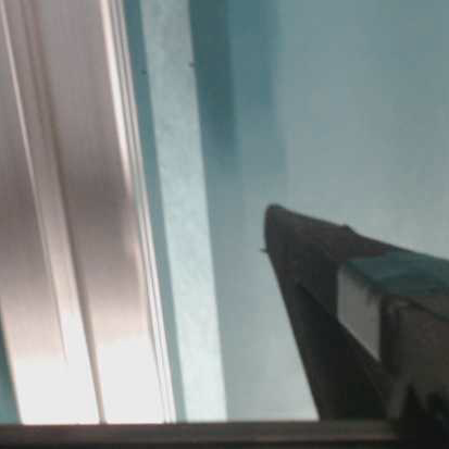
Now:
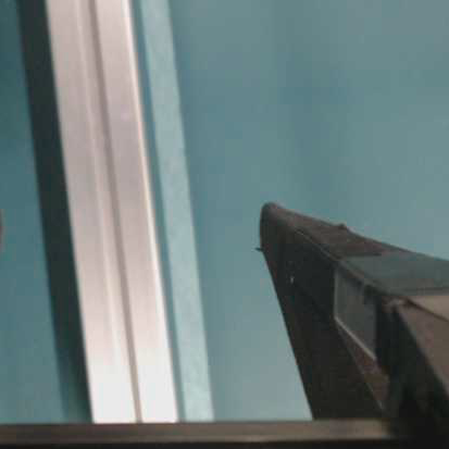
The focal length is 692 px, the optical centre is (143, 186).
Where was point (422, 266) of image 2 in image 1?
on the gripper
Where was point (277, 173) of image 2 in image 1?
[342, 13]
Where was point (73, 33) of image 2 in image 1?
out of view
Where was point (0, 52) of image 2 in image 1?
out of view
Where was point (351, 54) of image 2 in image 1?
out of view
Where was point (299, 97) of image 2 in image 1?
out of view
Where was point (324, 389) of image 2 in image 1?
on the gripper
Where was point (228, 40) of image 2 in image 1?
out of view
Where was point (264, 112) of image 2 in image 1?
out of view
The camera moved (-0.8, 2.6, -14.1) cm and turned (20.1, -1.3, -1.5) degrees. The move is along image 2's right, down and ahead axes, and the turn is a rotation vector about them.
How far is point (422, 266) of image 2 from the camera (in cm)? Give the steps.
Same point in image 1: it moves with the camera, so can't triangulate
Estimated depth ~ 10.4 cm
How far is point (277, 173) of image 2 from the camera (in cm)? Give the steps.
Same point in image 1: (342, 13)
Lens distortion: small
Corrected for the turn = (342, 13) rotated by (-20.1, 1.3, 1.5) degrees = (356, 265)
Disparity in y = 265 - 173 = 92 px
Pixels from centre = 265 - 186 = 79 px
Depth = (focal length * move down - pixels from centre * move ahead) / disparity = (692 * 2.6 - 79 * (-14.1)) / 92 = (1799.2 - (-1113.9)) / 92 = 2913.1 / 92 = 31.7 cm
